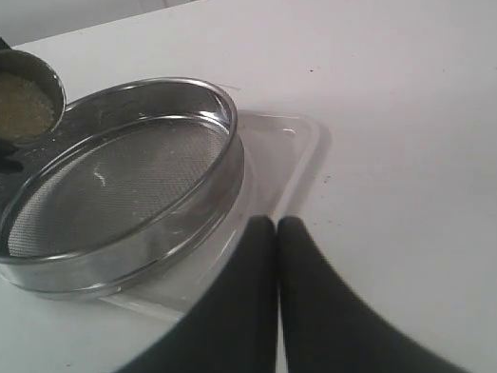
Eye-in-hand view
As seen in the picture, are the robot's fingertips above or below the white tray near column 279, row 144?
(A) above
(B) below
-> B
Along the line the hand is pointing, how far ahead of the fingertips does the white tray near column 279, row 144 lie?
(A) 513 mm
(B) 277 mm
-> B
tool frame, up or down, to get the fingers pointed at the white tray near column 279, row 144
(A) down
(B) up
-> A
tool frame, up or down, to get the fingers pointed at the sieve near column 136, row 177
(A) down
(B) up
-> A
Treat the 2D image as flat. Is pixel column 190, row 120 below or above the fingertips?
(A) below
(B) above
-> B
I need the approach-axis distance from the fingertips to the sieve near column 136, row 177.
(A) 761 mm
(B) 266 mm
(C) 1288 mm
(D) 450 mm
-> B
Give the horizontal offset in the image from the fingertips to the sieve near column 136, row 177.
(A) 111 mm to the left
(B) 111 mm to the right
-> A
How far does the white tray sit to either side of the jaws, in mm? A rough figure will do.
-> 13 mm to the right
